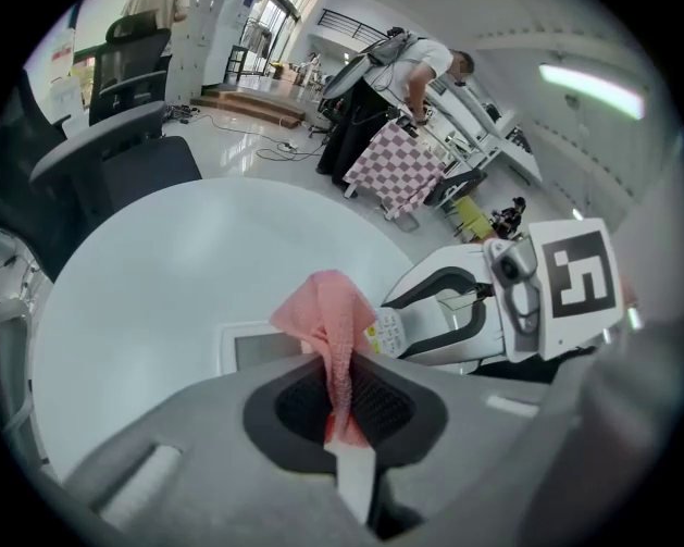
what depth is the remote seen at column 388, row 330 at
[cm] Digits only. 14.4
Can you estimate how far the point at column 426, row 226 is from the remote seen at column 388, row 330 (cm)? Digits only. 236.5
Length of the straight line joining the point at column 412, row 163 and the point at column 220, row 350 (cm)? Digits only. 155.4
